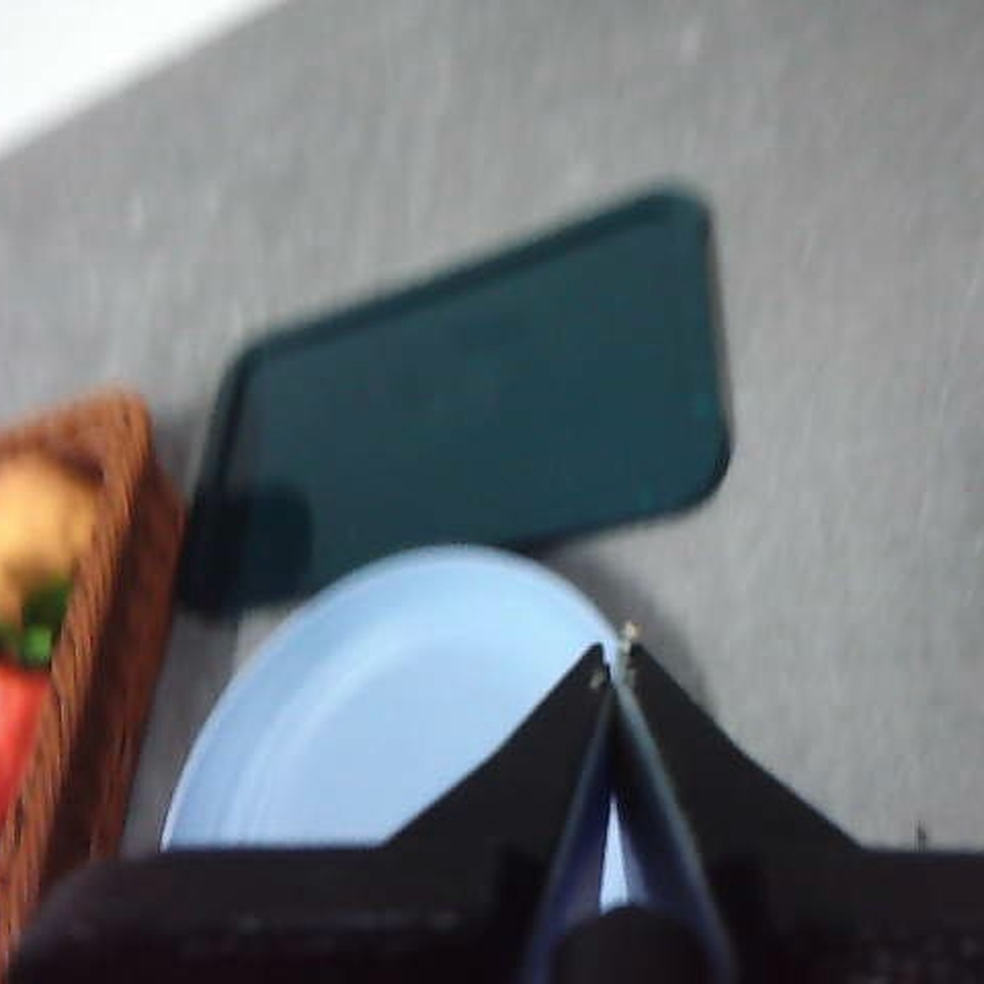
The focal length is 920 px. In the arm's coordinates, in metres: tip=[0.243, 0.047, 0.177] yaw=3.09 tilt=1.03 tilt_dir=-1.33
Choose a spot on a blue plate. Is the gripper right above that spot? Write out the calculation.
Blue plate: at (386, 695)
Where the gripper would land: (881, 918)
Gap right in the image ≈ -0.168 m
Gap up in the image ≈ 0.084 m
Image right, in the arm's axes = (cos(yaw), sin(yaw)) = (cos(3.09), sin(3.09)) = (-0.999, 0.052)
Image up, in the arm's axes = (-sin(yaw), cos(yaw)) = (-0.052, -0.999)
Move = gap right * image right + gap up * image up = -0.168 * (-0.999, 0.052) + 0.084 * (-0.052, -0.999) = (0.163, -0.093) m
New position = tip + move = (0.243, 0.047) + (0.163, -0.093) = (0.406, -0.046) m
Length of the move = sqrt(0.163^2 + (-0.093)^2) = 0.188 m
Lined up (within 0.02 m)? 0.188 >= 0.02, so no
